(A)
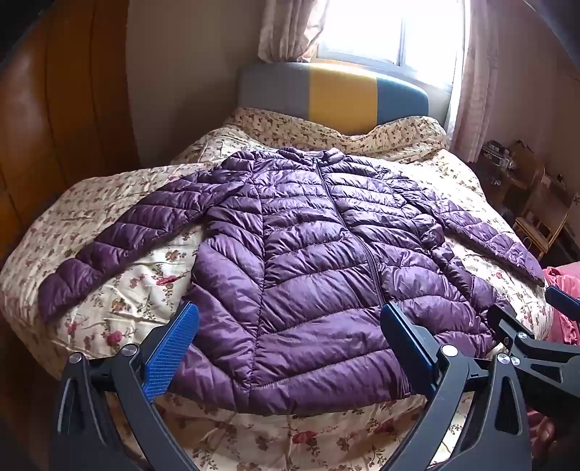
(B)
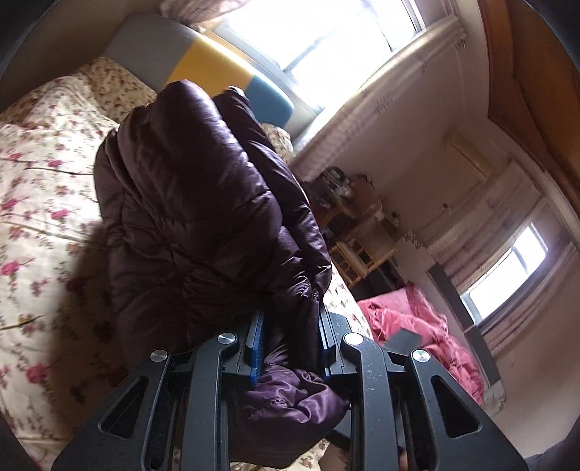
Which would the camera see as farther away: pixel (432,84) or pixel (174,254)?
pixel (432,84)
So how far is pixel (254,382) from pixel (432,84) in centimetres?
275.7
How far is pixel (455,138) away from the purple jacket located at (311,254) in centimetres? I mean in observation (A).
160.1
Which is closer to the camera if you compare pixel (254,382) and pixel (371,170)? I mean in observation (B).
pixel (254,382)
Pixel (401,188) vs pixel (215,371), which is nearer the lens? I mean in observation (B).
pixel (215,371)
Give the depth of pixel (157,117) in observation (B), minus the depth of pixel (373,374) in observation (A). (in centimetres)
-8.3
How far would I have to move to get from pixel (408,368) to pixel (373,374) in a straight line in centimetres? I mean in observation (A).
12.0
